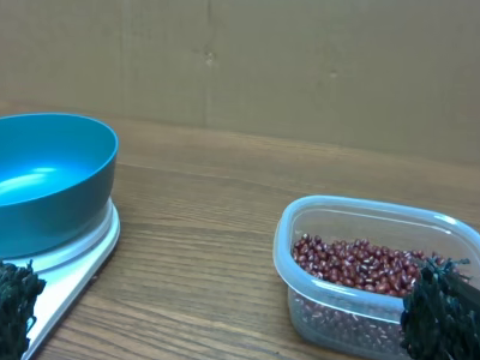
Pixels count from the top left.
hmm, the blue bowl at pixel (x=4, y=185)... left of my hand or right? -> left
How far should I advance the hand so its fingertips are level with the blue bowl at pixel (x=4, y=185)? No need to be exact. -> 0.26 metres
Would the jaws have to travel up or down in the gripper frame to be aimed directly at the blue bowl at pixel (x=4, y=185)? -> down
